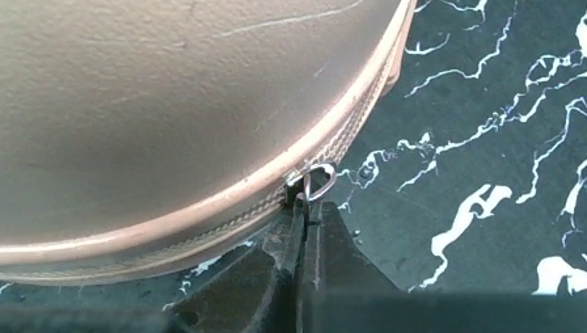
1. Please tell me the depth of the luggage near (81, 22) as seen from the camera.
0.077 m.
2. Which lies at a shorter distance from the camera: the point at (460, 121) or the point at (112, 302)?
The point at (112, 302).
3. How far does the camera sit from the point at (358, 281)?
0.089 m.
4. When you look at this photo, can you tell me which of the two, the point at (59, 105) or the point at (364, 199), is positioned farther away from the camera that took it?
The point at (364, 199).
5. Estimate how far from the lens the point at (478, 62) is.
0.291 m.
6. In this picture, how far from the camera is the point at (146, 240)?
0.114 m.
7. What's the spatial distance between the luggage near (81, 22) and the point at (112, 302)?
0.186 m.
